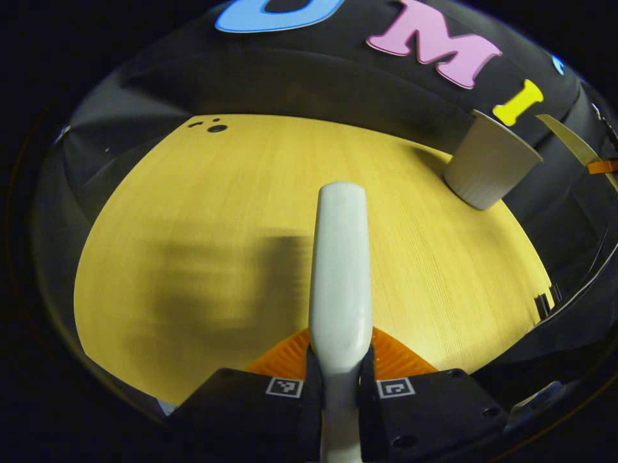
[INFO] more distant of the grey garbage bin at (488, 168) / the broom at (341, 276): The grey garbage bin.
[INFO] 3D distance between the broom at (341, 276) and the grey garbage bin at (488, 168): 0.532 m.
[INFO] depth to pixel (443, 105): 0.457 m.
[INFO] pixel (223, 184)–pixel (443, 105) distance: 0.719 m.
[INFO] pixel (223, 184) camera distance: 0.331 m.
[INFO] camera range to pixel (241, 188): 0.333 m.
